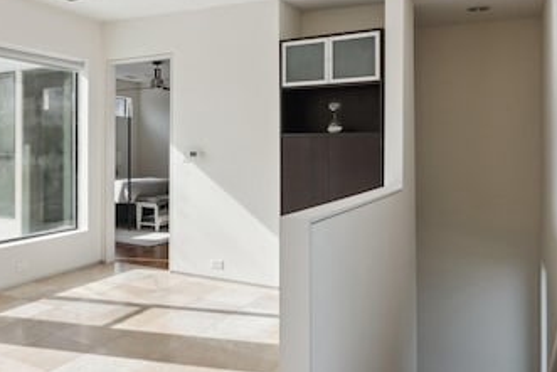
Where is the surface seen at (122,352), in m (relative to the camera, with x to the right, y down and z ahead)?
(-0.98, 1.03, 3.35)

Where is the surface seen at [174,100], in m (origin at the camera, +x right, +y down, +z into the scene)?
(-1.08, -0.88, 5.45)

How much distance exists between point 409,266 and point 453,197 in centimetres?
157

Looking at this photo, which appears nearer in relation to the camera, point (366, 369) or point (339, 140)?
point (366, 369)

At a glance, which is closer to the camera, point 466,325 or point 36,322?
point 36,322

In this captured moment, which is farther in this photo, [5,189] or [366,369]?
[5,189]

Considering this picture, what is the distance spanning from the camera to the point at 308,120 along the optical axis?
5472 mm

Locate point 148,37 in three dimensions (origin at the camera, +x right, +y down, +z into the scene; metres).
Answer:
(-1.37, -1.56, 5.52)

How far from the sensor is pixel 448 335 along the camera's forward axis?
604 centimetres

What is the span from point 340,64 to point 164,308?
8.43 feet

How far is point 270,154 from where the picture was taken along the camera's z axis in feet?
16.8

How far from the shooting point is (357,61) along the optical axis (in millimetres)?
4853

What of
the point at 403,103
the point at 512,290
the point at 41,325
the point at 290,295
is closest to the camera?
the point at 290,295

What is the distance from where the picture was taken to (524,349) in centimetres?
583

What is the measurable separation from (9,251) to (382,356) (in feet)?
10.6

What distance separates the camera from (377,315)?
339 cm

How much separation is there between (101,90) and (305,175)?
248 cm

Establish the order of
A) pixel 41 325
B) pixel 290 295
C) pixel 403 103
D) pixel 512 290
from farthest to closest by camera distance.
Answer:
1. pixel 512 290
2. pixel 403 103
3. pixel 41 325
4. pixel 290 295

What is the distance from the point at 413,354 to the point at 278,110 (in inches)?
93.0

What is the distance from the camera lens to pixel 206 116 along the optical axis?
5.35m

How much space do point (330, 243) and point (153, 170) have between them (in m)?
9.27

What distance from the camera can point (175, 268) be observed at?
18.2ft

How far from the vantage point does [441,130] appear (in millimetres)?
6128
